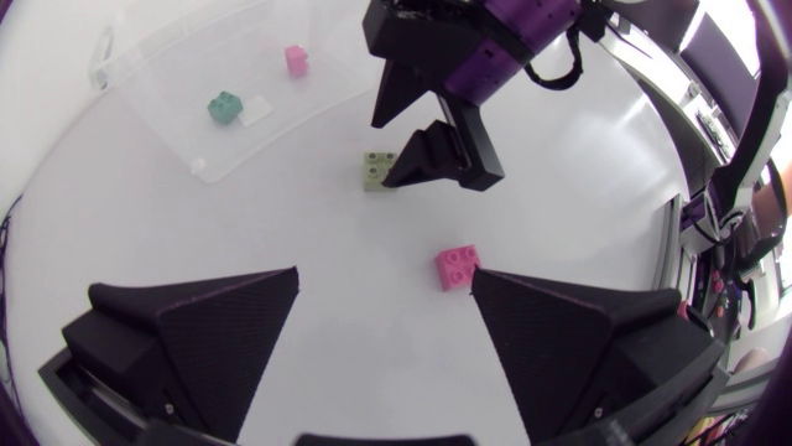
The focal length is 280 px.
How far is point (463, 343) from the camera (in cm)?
20.4
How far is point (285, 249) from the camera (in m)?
0.228
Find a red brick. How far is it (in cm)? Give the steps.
Pixel: (454, 268)
Opposite edges: (454, 248), (462, 286)
Apparent span = √((462 - 454)² + (286 - 248)²) = 39 px
True span ≈ 3.1 cm
Depth = focal length · true span / apparent span = 280 · 3.1 / 39 = 22.3 cm
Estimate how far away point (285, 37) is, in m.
0.375
